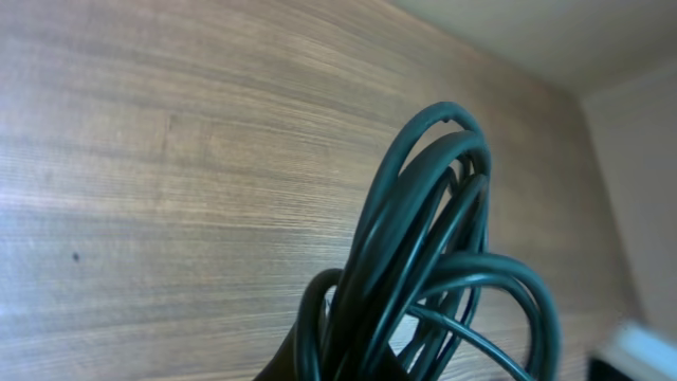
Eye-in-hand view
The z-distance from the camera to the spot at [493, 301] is 48 centimeters.
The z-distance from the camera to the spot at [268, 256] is 33 centimeters.
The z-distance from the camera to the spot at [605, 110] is 84 centimeters.
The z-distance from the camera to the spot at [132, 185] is 28 centimeters.
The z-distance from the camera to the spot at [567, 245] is 64 centimeters.
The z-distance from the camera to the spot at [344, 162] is 41 centimeters.
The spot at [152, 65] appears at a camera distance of 32 centimeters.
